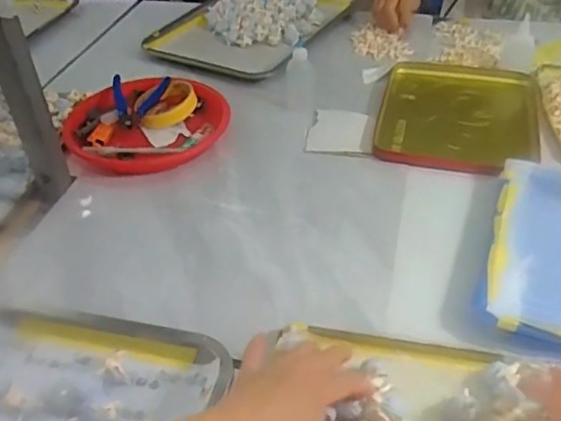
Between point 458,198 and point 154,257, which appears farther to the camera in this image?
point 458,198

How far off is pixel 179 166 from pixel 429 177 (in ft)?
1.028

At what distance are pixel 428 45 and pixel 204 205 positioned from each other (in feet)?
1.732

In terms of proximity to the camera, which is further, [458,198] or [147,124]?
[147,124]

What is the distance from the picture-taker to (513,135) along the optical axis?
817 mm

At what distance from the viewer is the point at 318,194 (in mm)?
718

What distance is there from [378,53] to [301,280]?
53.3 cm

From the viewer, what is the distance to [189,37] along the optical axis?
105.7cm

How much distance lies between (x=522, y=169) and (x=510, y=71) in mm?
291

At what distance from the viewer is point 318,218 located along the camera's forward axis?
2.251 ft

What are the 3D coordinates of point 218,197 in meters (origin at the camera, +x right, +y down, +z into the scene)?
(-0.074, -0.016, 0.714)

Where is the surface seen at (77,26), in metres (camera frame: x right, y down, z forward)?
(-0.419, -0.380, 1.220)

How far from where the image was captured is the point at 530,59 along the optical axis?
908 mm

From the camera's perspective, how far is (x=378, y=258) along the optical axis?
2.085ft

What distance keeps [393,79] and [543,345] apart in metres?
0.508

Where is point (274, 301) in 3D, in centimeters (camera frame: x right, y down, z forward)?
(-0.6, 8.9, 58.2)

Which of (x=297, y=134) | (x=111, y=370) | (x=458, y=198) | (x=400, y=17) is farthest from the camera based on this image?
(x=400, y=17)

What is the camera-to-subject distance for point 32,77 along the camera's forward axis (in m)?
0.657

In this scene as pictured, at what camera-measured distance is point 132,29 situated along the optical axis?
116.7cm

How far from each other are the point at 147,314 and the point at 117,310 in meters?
0.030

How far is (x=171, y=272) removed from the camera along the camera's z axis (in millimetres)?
613

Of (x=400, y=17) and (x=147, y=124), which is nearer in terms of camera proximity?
(x=147, y=124)

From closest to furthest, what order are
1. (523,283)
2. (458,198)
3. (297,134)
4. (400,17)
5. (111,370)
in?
(111,370) < (523,283) < (458,198) < (297,134) < (400,17)
